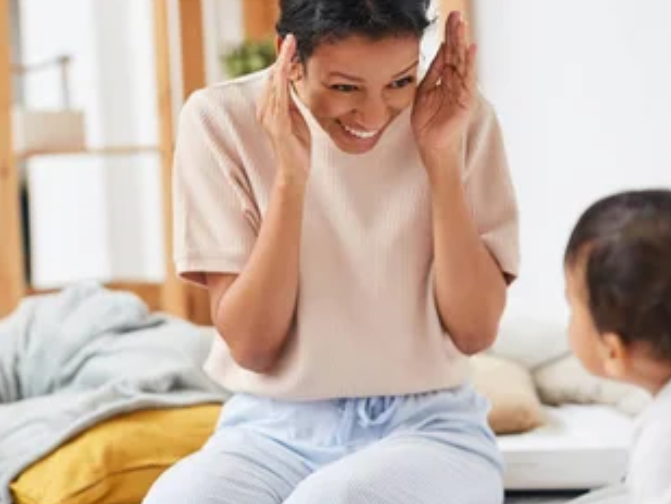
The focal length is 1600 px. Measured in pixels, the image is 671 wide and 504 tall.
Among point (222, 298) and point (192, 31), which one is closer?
point (222, 298)

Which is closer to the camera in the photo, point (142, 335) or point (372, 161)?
point (372, 161)

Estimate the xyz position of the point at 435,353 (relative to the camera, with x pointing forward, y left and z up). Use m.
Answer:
(1.96, -0.12, -0.12)

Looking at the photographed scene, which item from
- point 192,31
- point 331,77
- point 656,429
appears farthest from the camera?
point 192,31

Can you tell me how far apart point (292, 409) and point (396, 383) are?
0.13 meters

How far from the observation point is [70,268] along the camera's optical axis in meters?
4.87

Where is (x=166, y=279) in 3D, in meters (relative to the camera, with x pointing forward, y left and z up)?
(3.85, 0.41, -0.07)

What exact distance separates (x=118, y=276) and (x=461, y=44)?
9.86ft

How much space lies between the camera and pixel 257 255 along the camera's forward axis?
1892 mm

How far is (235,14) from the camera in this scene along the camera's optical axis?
4077 mm

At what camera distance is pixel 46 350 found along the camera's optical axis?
2804 mm

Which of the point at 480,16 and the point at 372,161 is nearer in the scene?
the point at 372,161

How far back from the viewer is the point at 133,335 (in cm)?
276

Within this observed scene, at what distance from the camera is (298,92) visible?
75.4 inches

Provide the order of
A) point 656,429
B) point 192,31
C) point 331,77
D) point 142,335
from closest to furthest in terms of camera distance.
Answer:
1. point 656,429
2. point 331,77
3. point 142,335
4. point 192,31

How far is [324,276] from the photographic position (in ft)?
6.42

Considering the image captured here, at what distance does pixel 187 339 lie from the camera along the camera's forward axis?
8.91 feet

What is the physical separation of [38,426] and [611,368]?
49.4 inches

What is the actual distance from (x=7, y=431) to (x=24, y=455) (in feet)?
0.39

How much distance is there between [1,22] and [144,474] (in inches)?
67.1

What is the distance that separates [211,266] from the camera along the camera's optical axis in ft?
6.43

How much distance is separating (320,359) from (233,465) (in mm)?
165

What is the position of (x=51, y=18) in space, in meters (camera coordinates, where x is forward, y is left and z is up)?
(4.91, 0.88, 0.72)
